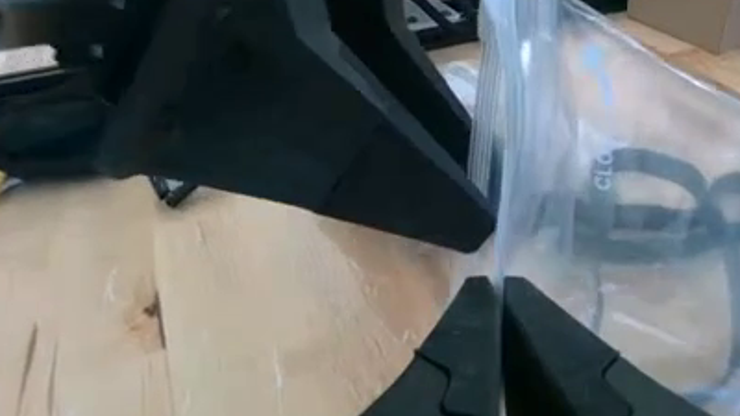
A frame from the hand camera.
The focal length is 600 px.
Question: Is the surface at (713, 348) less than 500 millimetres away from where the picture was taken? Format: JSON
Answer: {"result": true}

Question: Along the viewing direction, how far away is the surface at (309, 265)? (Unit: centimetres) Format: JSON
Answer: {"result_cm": 30.4}

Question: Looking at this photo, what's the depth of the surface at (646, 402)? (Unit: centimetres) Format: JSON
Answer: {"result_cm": 6.1}

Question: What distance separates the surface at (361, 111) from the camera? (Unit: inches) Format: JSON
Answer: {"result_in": 4.8}

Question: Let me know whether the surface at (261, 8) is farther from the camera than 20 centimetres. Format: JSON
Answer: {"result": false}

